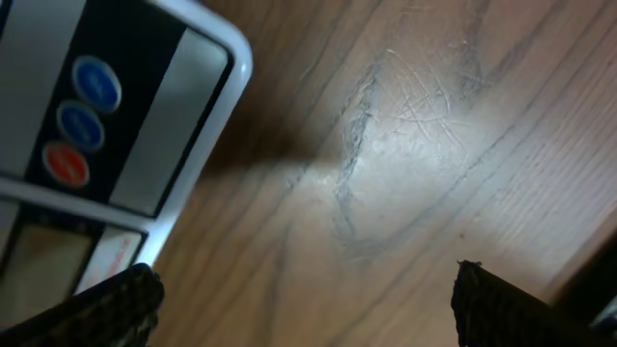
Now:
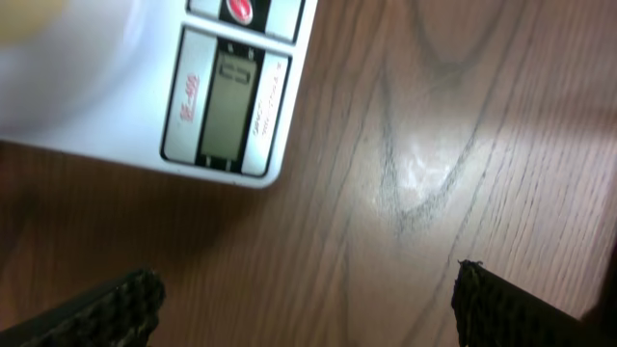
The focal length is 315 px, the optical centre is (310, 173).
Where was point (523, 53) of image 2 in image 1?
[449, 246]
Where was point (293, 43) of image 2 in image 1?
[153, 218]
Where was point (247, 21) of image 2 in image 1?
[78, 185]
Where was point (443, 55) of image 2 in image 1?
[361, 235]
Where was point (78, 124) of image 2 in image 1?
out of view
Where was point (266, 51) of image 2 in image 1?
[107, 224]
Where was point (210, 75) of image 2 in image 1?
[4, 250]
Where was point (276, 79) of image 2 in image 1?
[119, 256]
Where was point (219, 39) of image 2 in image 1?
[24, 205]
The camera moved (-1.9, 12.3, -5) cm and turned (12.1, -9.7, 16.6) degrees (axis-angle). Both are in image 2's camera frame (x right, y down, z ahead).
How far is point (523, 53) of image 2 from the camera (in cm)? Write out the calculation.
In image 1: (449, 246)
Lens distortion: small
With the camera's turn undone = (449, 246) rotated by (-12.1, 9.7, -16.6) degrees = (559, 272)
Disparity in y = 272 − 53 = 219 px
Pixels from centre = 272 − 173 = 99 px
Depth = (focal length × move down − pixels from centre × move ahead) / disparity = (315 × 12.3 − 99 × (-5)) / 219 = (3874.5 − (-495)) / 219 = 4369.5 / 219 = 20.0 cm
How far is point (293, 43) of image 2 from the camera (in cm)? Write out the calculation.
In image 1: (153, 218)
Lens distortion: small
With the camera's turn undone = (153, 218) rotated by (-12.1, 9.7, -16.6) degrees = (235, 320)
Disparity in y = 320 − 43 = 277 px
Pixels from centre = 320 − 173 = 147 px
Depth = (focal length × move down − pixels from centre × move ahead) / disparity = (315 × 12.3 − 147 × (-5)) / 277 = (3874.5 − (-735)) / 277 = 4609.5 / 277 = 16.6 cm
